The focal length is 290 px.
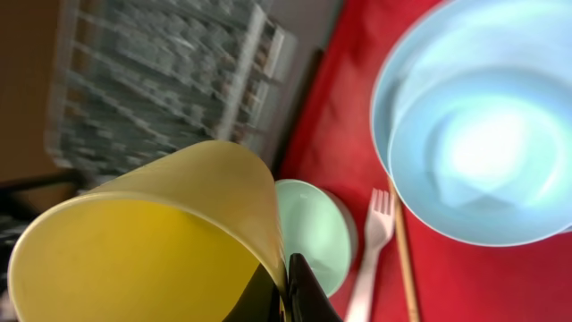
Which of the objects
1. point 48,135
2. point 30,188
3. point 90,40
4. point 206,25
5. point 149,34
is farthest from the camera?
point 48,135

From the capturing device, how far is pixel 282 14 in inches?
9.94

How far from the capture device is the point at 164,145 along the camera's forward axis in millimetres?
468

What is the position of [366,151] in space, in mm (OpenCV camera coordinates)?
(83, -9, 288)

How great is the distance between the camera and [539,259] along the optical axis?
211 mm

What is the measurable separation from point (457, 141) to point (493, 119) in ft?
0.10

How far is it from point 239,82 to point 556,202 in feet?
0.84

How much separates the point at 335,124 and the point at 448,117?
4.22 inches

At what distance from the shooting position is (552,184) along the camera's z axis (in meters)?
0.20

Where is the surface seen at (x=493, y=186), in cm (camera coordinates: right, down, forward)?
(16.3, 2.0, 22.2)

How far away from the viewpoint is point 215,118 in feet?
1.32

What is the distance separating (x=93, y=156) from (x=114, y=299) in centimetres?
52.4

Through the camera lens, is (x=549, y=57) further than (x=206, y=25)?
No

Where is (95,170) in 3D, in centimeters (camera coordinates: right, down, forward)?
(-34.9, 1.9, 53.5)

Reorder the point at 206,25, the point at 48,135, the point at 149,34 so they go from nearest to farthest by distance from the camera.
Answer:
the point at 206,25 < the point at 149,34 < the point at 48,135

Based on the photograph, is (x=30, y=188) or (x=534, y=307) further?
(x=30, y=188)

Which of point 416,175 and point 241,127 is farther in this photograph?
point 241,127

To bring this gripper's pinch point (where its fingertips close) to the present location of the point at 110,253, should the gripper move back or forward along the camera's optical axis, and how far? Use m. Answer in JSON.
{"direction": "forward", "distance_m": 0.021}

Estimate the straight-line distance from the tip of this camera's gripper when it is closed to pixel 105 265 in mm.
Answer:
73

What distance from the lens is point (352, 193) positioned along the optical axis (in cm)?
29.9

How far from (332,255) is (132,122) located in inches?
15.96

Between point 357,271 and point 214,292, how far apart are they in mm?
198

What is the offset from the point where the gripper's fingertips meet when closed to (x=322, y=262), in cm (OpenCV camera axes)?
(4.3, 7.6, 22.0)

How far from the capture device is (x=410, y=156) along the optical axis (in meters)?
0.24

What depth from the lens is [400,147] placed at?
23.2 cm

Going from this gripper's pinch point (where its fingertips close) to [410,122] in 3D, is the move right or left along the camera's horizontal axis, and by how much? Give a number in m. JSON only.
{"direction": "right", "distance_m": 0.100}

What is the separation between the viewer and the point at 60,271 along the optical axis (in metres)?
0.10
